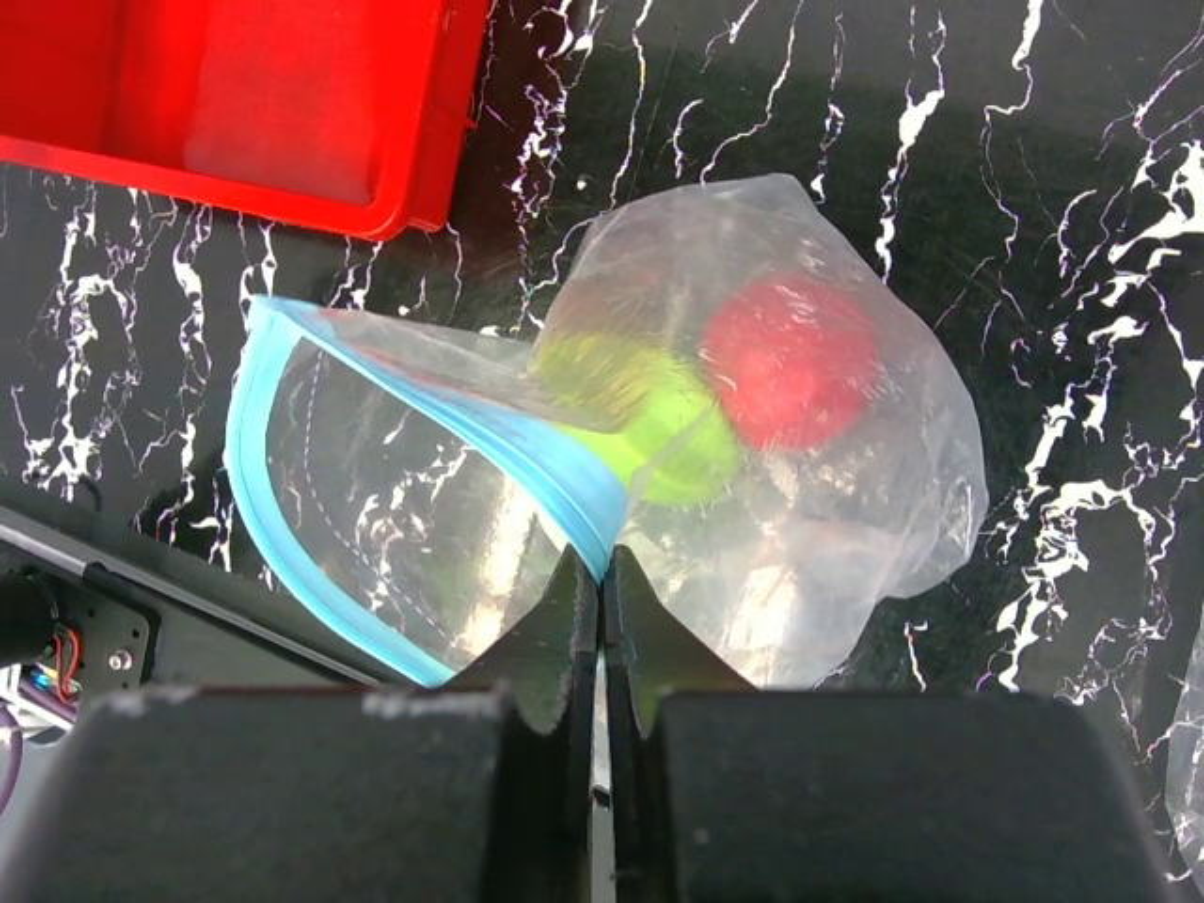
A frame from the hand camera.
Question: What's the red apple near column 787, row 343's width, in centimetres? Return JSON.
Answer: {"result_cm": 8.4}

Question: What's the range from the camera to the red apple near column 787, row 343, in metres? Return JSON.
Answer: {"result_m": 0.364}

